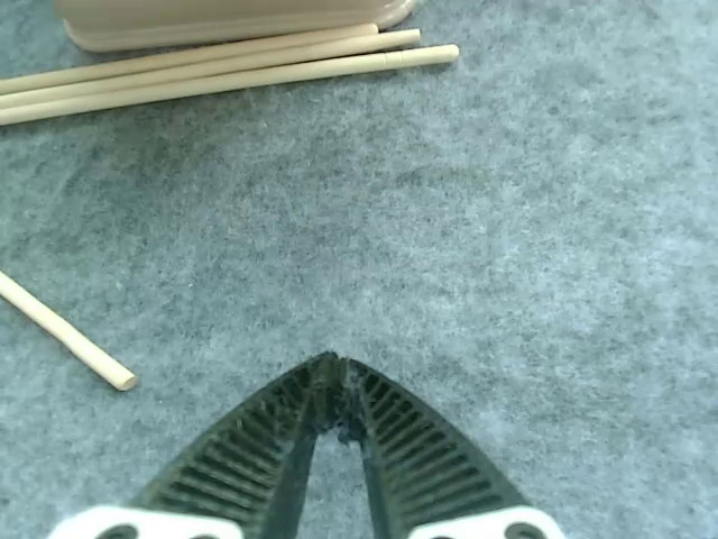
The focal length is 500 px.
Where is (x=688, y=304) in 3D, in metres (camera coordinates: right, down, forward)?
(0.090, 0.010, 0.144)

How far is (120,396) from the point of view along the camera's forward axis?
156 mm

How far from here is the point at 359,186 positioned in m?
0.169

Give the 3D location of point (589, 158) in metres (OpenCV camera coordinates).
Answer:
(0.070, -0.035, 0.162)

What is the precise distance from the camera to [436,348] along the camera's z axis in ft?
0.489

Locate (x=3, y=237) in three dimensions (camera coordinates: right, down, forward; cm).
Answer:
(-13.1, -1.2, 18.0)

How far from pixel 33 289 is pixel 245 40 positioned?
11.6 cm

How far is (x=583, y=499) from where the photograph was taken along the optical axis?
0.433 feet

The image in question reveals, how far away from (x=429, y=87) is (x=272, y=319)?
9.7cm

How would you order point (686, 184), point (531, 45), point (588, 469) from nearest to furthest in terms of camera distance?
point (588, 469) → point (686, 184) → point (531, 45)

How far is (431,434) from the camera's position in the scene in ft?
0.319

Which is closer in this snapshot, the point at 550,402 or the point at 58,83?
the point at 550,402

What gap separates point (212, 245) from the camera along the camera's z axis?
170 millimetres

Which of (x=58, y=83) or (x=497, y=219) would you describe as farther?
(x=58, y=83)

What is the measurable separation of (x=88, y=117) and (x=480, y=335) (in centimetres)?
16.5

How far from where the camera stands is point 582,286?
150 mm

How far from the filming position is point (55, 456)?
0.500ft

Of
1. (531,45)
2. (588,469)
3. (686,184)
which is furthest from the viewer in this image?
(531,45)

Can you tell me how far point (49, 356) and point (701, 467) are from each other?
0.193 meters

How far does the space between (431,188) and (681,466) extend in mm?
105

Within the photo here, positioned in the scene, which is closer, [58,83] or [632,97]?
[632,97]

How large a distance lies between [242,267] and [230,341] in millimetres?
24

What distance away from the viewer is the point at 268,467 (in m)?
0.089
